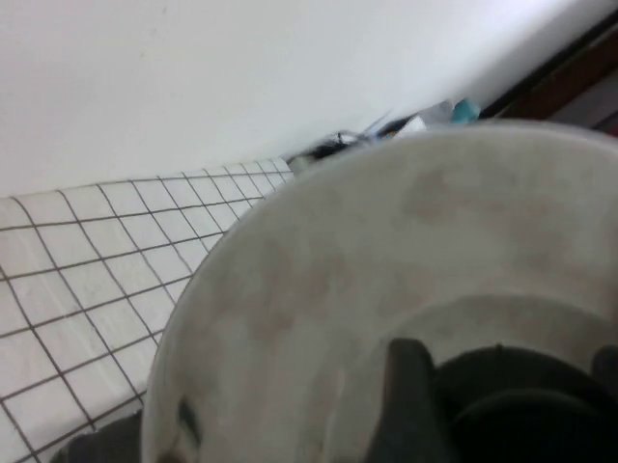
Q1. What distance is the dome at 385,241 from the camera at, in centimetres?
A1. 16cm

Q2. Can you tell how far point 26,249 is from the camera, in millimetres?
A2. 431mm

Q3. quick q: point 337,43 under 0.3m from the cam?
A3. no

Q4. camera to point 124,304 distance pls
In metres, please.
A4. 0.47m

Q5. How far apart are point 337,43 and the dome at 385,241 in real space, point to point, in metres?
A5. 0.47m

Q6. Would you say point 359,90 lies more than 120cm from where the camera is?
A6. no

